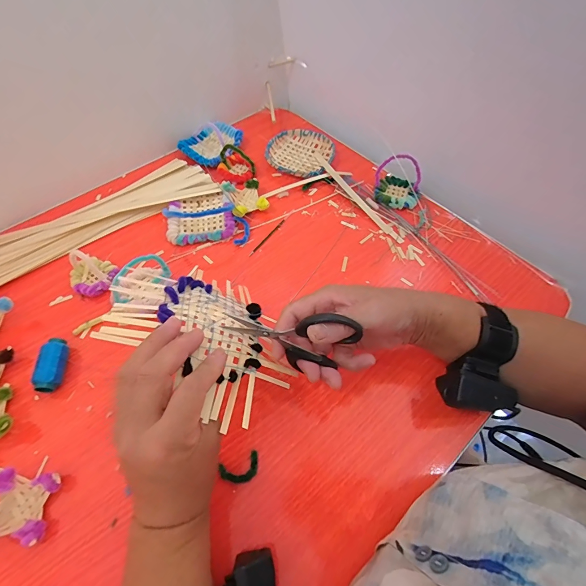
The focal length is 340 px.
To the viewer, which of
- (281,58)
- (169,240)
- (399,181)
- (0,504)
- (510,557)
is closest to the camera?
(510,557)

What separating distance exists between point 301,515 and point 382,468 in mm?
87

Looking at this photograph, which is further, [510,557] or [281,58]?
[281,58]

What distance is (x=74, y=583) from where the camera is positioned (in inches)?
10.86

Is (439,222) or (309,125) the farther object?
(309,125)

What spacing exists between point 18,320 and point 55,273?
0.230ft

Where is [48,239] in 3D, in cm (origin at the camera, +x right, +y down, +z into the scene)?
(-33.5, -7.3, 46.3)

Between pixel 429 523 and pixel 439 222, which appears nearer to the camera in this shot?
pixel 429 523

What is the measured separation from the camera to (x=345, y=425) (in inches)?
13.42

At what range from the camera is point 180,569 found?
225 millimetres

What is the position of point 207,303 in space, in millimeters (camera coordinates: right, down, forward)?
(-78, 10, 308)

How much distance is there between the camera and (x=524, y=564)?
18.8 cm

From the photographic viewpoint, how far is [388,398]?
0.358 metres

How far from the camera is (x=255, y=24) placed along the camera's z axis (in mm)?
541

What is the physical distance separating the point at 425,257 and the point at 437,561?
33.9 centimetres

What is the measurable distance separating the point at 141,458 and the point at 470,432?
0.960 feet

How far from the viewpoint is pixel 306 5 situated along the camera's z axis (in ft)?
1.635

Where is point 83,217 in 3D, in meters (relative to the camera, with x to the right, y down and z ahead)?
(-0.299, -0.109, 0.484)

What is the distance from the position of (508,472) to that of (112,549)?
325mm

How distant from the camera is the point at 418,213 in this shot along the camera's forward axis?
0.495 metres

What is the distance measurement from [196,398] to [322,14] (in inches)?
21.36

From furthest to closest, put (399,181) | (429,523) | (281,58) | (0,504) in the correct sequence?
(281,58) > (399,181) > (0,504) > (429,523)

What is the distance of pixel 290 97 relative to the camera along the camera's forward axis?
671 millimetres
